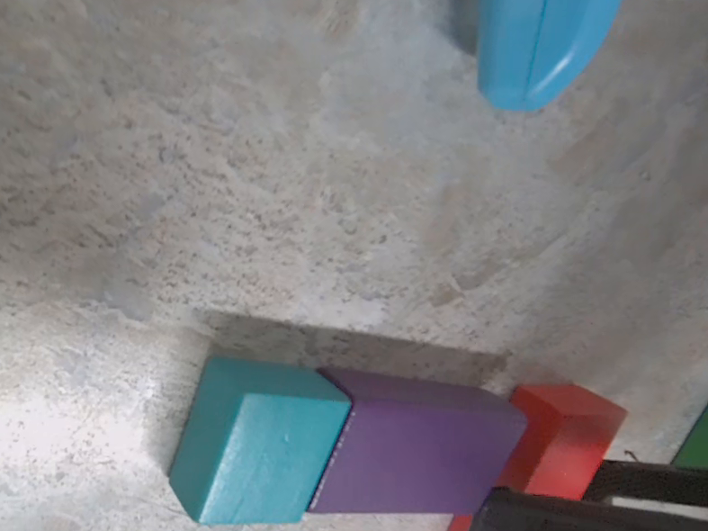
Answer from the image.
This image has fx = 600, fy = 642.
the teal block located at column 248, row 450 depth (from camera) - 115 millimeters
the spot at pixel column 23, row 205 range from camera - 88 millimeters
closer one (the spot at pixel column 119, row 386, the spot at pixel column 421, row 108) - the spot at pixel column 119, row 386
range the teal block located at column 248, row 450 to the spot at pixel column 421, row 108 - 72 millimeters
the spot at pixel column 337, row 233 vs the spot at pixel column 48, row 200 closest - the spot at pixel column 48, row 200
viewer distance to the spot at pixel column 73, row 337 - 101 millimeters
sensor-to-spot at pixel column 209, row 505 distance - 114 millimeters
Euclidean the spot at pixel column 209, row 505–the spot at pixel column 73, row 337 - 42 millimeters
